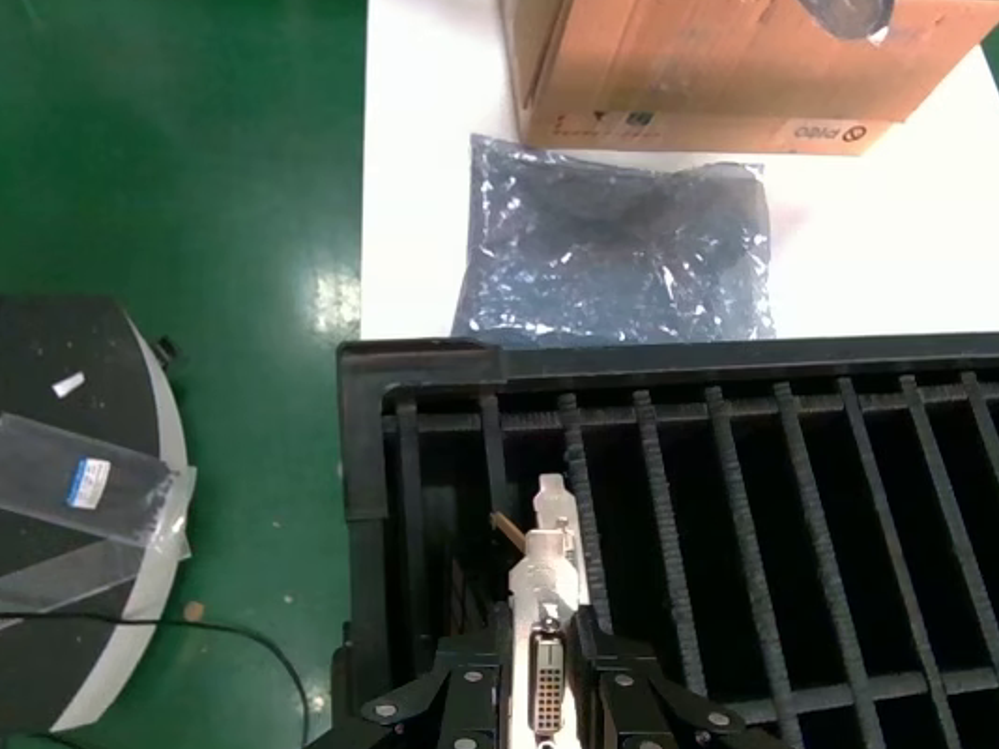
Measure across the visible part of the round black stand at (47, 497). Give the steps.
True size ≈ 46.8 cm
Opposite edges: (47, 296), (47, 731)
Apparent size = 731 - 296 = 435 px
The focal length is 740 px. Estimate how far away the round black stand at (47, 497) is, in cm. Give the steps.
Depth = focal length × true size / apparent size = 740 × 46.8 / 435 = 79.6 cm
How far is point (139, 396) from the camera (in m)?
0.84
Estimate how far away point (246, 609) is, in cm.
101.8
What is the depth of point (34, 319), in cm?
84.2
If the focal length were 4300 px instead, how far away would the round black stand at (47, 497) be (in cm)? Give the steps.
Depth = focal length × true size / apparent size = 4300 × 46.8 / 435 = 462.6 cm
